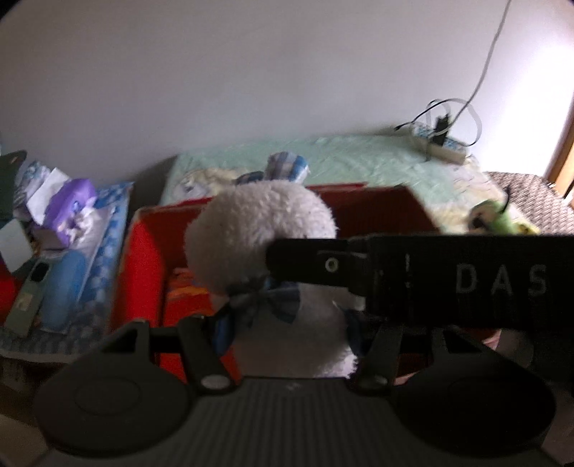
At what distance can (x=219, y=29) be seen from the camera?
387mm

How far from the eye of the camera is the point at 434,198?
462 mm

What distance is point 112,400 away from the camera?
44mm

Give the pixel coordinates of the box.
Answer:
(144, 259)

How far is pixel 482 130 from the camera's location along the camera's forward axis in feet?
2.212

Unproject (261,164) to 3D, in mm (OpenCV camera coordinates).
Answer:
(-70, -149, 520)

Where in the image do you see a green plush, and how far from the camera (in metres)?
(492, 216), 0.263 metres

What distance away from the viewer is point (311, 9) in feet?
1.279

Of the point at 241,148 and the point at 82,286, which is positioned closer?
the point at 82,286

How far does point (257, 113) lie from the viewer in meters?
0.543

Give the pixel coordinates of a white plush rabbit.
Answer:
[258,223]

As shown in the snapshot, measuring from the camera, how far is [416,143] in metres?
0.591

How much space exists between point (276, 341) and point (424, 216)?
0.204m

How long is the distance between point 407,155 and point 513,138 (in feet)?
2.028

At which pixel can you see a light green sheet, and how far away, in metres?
(359, 158), 0.550 metres

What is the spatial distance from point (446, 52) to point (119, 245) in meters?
0.860

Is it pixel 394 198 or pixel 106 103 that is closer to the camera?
pixel 394 198

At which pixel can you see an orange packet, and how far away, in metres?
(183, 291), 0.258 metres

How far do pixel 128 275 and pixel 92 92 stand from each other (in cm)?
50.9

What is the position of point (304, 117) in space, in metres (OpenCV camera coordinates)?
(0.019, -0.281, 0.574)

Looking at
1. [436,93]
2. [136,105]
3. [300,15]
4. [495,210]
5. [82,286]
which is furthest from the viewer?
[436,93]

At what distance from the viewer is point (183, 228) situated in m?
0.246
